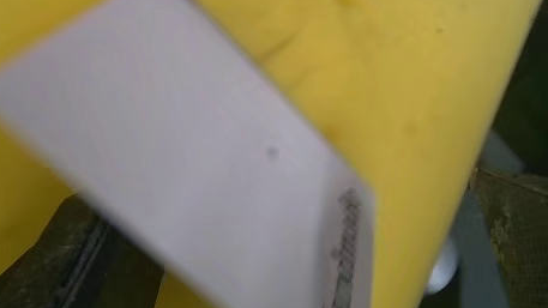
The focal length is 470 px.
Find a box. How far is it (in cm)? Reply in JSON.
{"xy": [185, 186], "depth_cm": 7.5}
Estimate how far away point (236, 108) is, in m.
0.101
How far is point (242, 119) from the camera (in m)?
0.101
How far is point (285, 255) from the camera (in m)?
0.089
